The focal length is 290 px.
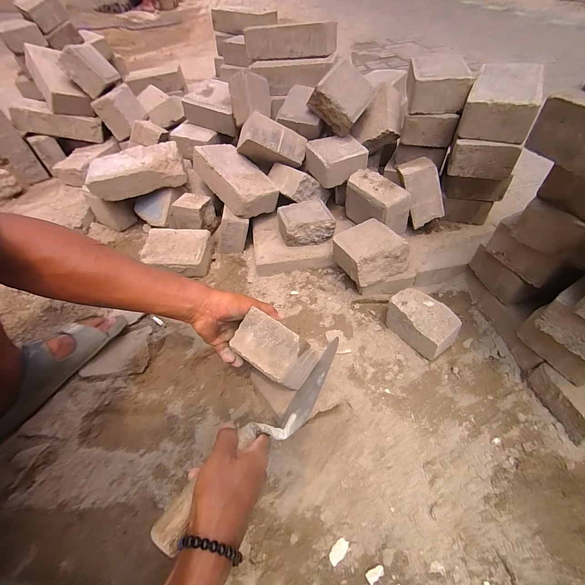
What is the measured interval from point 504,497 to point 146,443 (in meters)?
0.506

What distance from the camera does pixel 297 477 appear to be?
0.419 meters

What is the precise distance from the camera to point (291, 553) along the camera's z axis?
1.202ft

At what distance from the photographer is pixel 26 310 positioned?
61.9cm

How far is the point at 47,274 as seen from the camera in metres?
0.314

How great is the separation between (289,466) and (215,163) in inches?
23.89

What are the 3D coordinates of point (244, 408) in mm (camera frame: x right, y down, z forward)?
(-80, 193, 486)

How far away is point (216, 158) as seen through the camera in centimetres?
66.7

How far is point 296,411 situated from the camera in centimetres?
39.0

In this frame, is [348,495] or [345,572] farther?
[348,495]

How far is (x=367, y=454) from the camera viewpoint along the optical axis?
43.3cm

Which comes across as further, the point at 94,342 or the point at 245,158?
the point at 245,158

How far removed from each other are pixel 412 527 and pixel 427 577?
4.7cm

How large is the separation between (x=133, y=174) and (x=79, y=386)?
45.6 centimetres

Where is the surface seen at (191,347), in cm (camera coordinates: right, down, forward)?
(-19.2, 10.4, 55.7)

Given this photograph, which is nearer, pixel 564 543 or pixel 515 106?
pixel 564 543

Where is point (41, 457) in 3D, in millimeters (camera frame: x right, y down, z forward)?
(-371, 243, 432)

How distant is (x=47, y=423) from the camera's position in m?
0.452

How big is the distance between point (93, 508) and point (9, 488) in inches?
4.91

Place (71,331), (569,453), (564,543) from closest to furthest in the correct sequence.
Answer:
(564,543) → (569,453) → (71,331)

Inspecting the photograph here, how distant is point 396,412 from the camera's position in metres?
0.468

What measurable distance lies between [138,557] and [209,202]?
63.5 cm

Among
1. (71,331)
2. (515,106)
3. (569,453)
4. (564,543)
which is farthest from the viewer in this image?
(71,331)
